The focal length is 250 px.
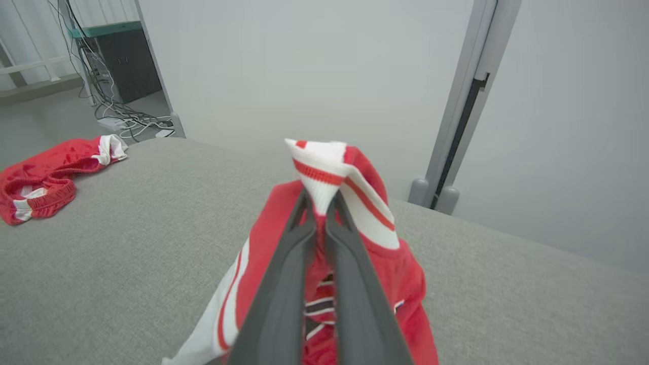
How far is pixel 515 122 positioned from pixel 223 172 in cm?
54.3

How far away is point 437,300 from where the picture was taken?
231mm

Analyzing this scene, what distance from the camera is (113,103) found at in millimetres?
1757

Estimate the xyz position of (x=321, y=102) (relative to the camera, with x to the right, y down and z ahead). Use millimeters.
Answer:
(-4, -202, 643)

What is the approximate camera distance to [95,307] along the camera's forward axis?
0.729 ft

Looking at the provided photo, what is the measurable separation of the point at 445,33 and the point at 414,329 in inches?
19.13

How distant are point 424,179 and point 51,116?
256.3 centimetres

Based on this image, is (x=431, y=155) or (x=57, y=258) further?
(x=431, y=155)

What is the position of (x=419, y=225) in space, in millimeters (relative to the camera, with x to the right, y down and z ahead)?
(125, 60, 321)

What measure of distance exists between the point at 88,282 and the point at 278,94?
0.58 m

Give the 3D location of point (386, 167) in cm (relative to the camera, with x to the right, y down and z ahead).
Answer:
(16.5, -3.2, 64.5)

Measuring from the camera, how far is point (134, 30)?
174.1 cm

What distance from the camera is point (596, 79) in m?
0.37

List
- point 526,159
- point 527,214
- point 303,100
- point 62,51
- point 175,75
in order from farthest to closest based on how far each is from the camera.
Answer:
1. point 62,51
2. point 175,75
3. point 303,100
4. point 527,214
5. point 526,159

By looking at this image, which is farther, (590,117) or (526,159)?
(526,159)

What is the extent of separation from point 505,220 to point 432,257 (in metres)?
0.41

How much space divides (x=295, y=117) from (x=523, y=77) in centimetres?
52.0

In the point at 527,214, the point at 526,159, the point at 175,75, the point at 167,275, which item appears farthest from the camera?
the point at 175,75

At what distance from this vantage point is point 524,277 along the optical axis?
0.26 metres

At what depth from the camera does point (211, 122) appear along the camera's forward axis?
2.996ft

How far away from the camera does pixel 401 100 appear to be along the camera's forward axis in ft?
1.78

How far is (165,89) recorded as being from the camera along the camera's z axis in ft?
3.11

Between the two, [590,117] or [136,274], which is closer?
[136,274]
